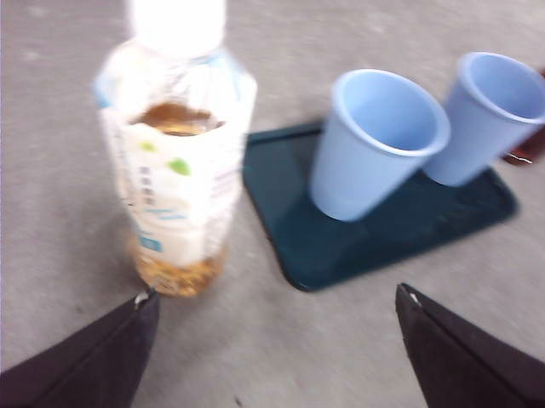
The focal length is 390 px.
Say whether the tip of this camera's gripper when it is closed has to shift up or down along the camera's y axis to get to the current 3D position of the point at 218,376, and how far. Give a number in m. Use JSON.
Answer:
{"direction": "down", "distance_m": 0.087}

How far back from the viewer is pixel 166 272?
24.7cm

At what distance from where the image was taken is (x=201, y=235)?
0.691ft

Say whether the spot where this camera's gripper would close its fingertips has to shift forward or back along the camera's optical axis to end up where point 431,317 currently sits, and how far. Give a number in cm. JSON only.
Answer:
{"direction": "back", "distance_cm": 2.6}

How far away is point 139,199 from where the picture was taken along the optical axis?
183 mm

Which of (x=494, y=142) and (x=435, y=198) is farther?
(x=435, y=198)

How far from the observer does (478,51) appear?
0.560 metres

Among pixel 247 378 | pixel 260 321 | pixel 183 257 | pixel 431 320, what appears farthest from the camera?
pixel 260 321

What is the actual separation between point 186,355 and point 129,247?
9.3cm

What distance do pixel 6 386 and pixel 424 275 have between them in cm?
32.0

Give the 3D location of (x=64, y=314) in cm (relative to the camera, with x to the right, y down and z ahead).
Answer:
(-14.5, 7.4, 26.3)

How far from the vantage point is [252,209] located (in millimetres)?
338

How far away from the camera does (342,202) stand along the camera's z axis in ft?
1.054

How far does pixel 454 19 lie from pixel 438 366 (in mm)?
639

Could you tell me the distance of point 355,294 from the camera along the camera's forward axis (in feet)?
1.031

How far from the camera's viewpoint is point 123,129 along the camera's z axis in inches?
5.86

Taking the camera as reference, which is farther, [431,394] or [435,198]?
[435,198]

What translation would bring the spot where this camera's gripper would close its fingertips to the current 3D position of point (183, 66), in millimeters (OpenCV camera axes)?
(-36, -80, 17)

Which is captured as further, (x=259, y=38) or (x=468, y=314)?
(x=259, y=38)

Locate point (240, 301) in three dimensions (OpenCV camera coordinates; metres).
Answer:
(-0.029, 0.074, 0.293)

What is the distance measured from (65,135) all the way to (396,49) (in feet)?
1.353

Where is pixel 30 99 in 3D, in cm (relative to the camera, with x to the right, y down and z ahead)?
(-22.7, -9.7, 35.5)

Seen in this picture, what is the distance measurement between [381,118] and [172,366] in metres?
0.245

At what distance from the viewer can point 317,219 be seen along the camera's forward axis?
0.341 meters

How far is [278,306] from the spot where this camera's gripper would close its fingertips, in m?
0.179

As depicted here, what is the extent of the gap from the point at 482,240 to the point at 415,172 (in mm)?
90

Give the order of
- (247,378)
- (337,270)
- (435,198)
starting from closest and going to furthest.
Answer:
(247,378) → (337,270) → (435,198)
